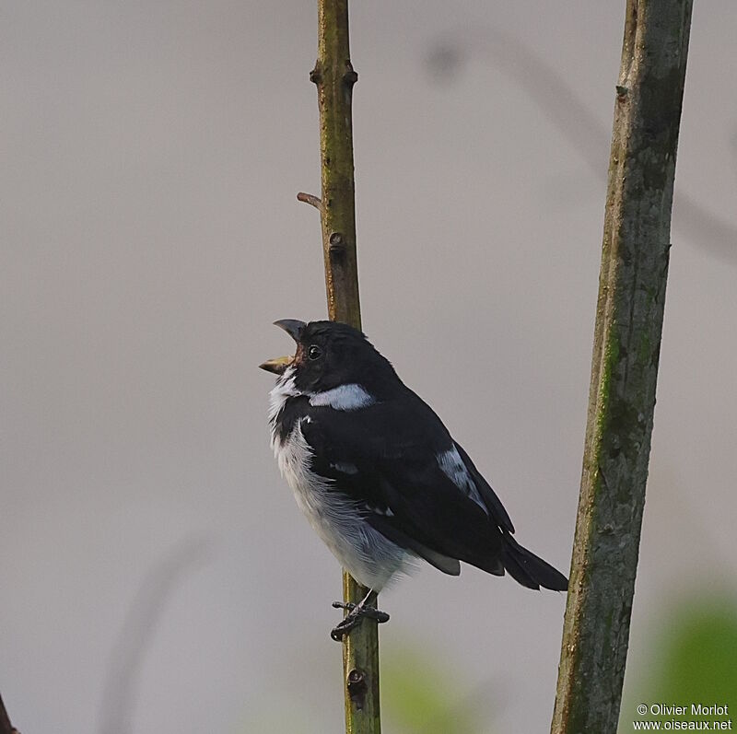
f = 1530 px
camera to the black and white bird at x=382, y=468 distance pls
In centimeters, please.
=> 40.5 centimeters
The spot at x=663, y=147: more than 20 centimeters from the lens or not? Answer yes or no.
=> yes
Does the camera see the spot at x=465, y=514 from a shorter distance than the spot at x=334, y=56? Answer yes or no.
=> no
Say the depth of the spot at x=372, y=545. In centimeters, please.
=> 40.6 centimeters
